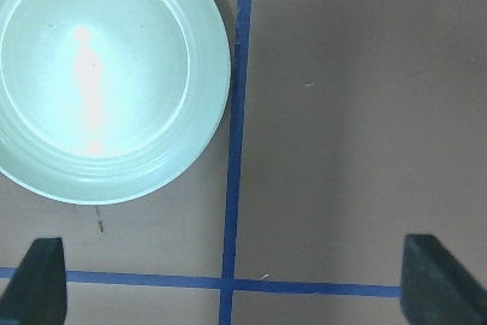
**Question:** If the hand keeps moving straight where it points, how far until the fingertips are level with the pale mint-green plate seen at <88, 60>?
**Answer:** about 0.255 m

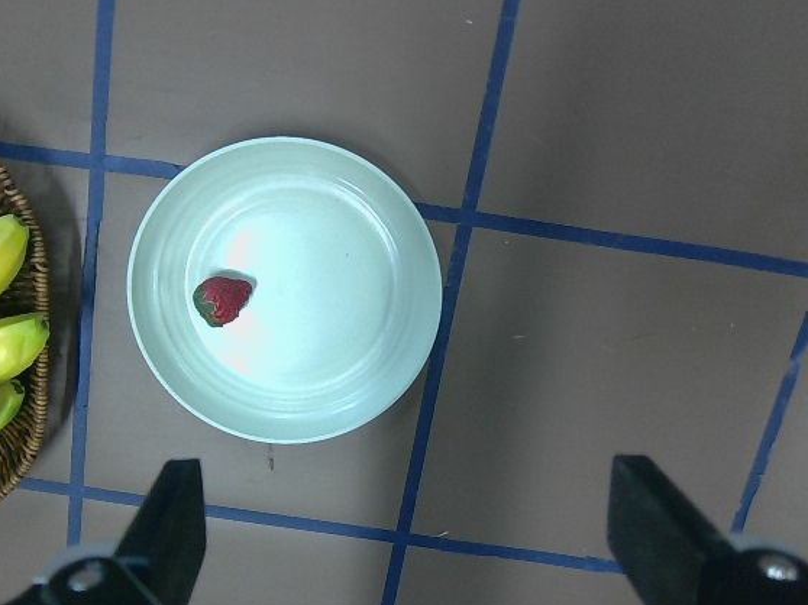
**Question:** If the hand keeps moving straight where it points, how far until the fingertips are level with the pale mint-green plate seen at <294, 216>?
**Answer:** about 0.285 m

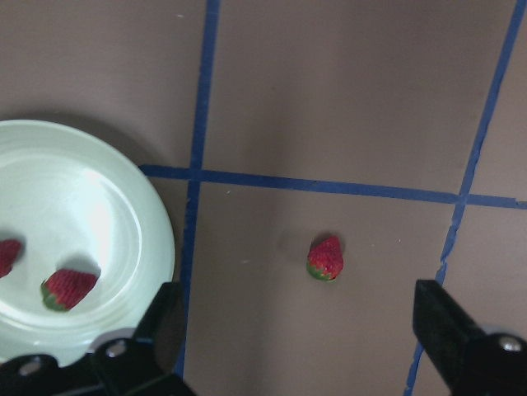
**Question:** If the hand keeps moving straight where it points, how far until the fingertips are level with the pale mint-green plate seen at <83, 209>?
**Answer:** about 0.143 m

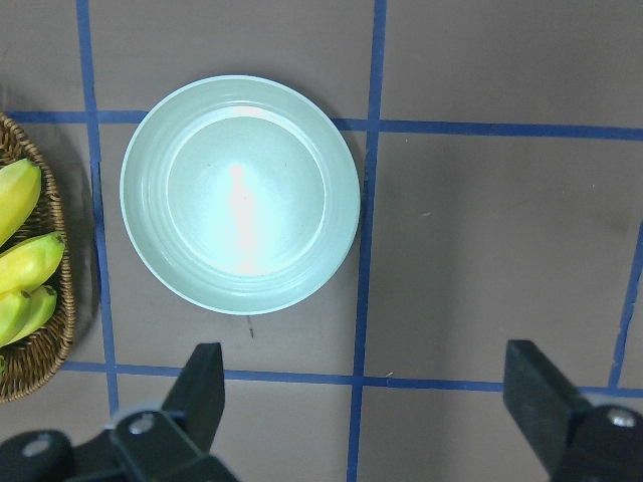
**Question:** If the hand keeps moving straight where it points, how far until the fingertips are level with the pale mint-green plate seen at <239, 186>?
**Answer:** about 0.252 m

